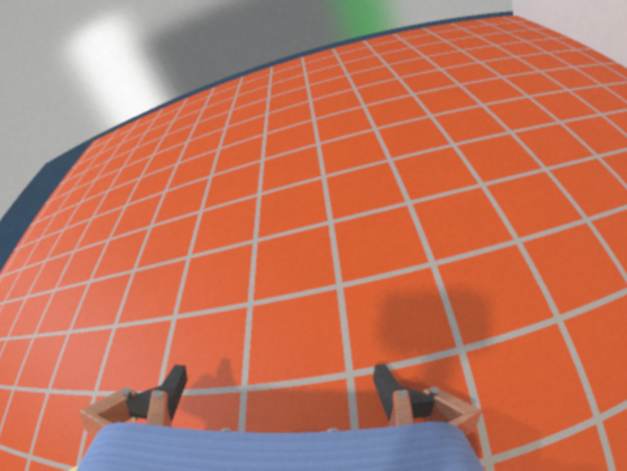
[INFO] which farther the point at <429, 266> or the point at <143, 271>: point at <143, 271>
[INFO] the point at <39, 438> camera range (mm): 175
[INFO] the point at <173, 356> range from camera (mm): 209
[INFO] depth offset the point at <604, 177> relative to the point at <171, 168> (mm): -200
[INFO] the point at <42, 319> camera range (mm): 272
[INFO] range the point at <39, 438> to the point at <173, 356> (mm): 136
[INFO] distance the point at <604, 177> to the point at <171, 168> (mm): 454
